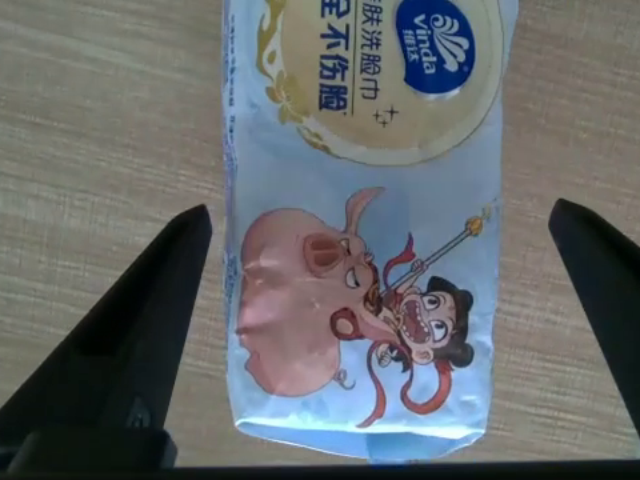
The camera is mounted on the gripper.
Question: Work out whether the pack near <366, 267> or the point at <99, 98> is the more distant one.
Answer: The point at <99, 98>

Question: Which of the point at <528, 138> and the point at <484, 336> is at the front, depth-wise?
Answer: The point at <484, 336>

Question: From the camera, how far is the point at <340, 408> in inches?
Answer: 4.2 inches

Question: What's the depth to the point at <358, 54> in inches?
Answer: 3.8 inches

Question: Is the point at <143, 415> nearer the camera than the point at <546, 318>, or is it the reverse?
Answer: The point at <143, 415>

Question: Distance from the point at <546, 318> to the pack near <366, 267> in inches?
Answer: 5.8 inches

